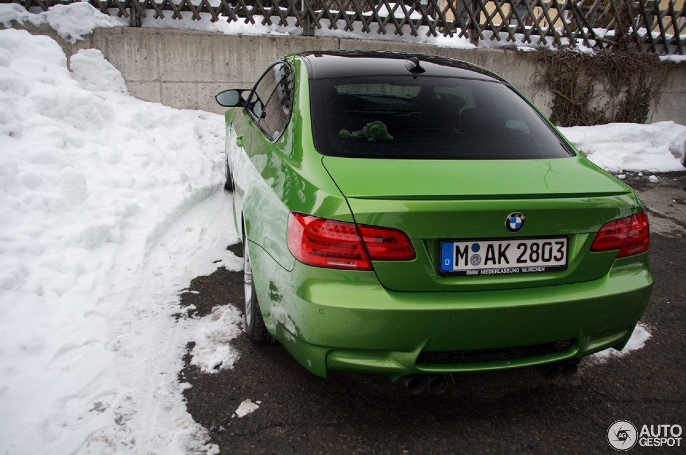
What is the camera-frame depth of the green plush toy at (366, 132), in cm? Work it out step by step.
Edges: (338, 134), (388, 131)
Actual size across the view ≈ 22.9 cm
Size in the image = √((388 − 338)² + (134 − 131)²) = 50 px
Focal length ≈ 520 px
Distance = focal length × actual size ÷ size in the image = 520 × 22.9 ÷ 50 = 238.2 cm
